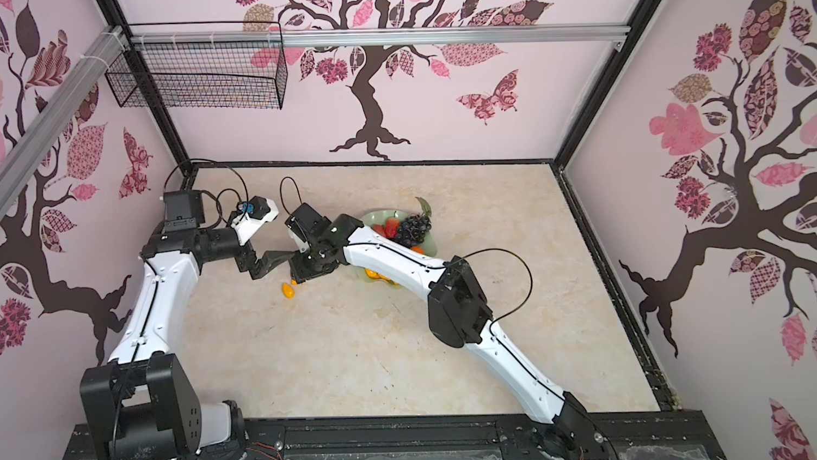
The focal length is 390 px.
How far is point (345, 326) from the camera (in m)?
0.914
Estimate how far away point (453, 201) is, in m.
1.152
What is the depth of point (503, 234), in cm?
108.4
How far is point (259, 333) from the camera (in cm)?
90.3
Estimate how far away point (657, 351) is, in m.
0.916
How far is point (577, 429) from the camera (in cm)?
65.3
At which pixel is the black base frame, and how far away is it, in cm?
(649, 459), 74.3 cm
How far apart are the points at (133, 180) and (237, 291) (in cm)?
38.3
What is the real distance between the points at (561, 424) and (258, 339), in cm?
61.3
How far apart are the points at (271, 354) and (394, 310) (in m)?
0.295
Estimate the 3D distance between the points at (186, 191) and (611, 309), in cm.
97.0
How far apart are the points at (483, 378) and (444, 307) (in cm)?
34.4
